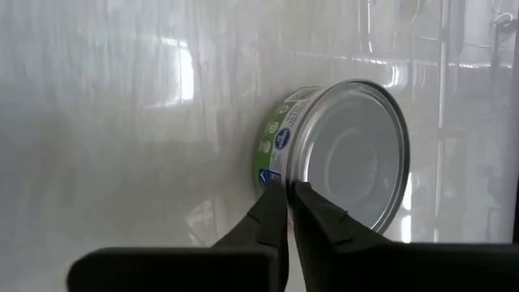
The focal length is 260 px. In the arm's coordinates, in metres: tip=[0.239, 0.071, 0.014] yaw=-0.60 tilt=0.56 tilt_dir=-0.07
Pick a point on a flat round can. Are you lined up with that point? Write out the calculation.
Flat round can: at (349, 154)
Where the gripper would land: (260, 181)
Offset right in the image: about 0.036 m
Offset up in the image: about 0.013 m
Image right, in the arm's axes = (cos(yaw), sin(yaw)) = (cos(-0.60), sin(-0.60)) = (0.825, -0.565)
Image up, in the arm's axes = (-sin(yaw), cos(yaw)) = (0.565, 0.825)
Move = offset right * image right + offset up * image up = 0.036 * (0.825, -0.565) + 0.013 * (0.565, 0.825) = (0.037, -0.010) m
Target = tip + move = (0.239, 0.071) + (0.037, -0.010) = (0.276, 0.061) m
Distance to move = sqrt(0.037^2 + (-0.010)^2) = 0.038 m
Lined up (within 0.02 m)? 0.038 >= 0.02, so no
